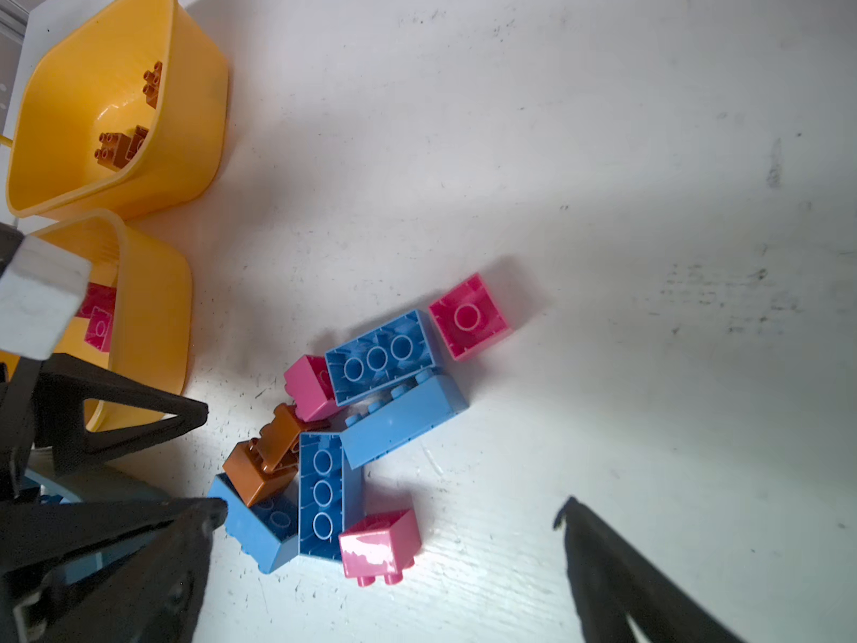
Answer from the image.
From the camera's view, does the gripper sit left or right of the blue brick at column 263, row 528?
Right.
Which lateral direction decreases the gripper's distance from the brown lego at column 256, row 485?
Left.
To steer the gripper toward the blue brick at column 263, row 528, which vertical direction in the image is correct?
Down.
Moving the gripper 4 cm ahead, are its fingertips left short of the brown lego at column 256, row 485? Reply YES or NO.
YES.
